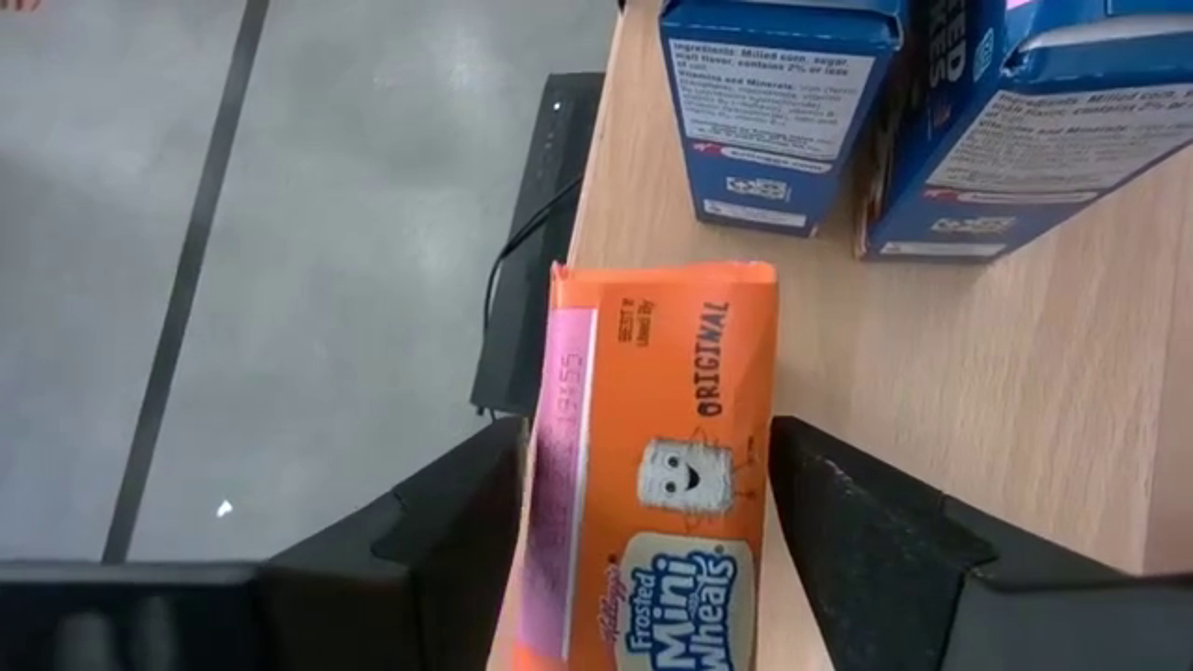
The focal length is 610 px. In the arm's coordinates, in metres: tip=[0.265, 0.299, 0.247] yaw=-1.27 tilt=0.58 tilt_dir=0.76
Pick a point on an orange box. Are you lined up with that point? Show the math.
Orange box: pixel (655, 465)
Spot straight below the gripper: (656, 445)
Gap right in the image ≈ 0.004 m
Gap up in the image ≈ -0.002 m
Image right, in the arm's axes = (cos(yaw), sin(yaw)) = (cos(-1.27), sin(-1.27)) = (0.296, -0.955)
Image up, in the arm's axes = (-sin(yaw), cos(yaw)) = (0.955, 0.296)
Move = gap right × image right + gap up × image up = 0.004 × (0.296, -0.955) + (-0.002) × (0.955, 0.296) = (-0.001, -0.004) m
Goal = tip + move = (0.265, 0.299) + (-0.001, -0.004) = (0.264, 0.295) m
Length of the move = √((-0.001)² + (-0.004)²) = 0.004 m
Lined up (within 0.02 m)? 0.004 < 0.02, so yes
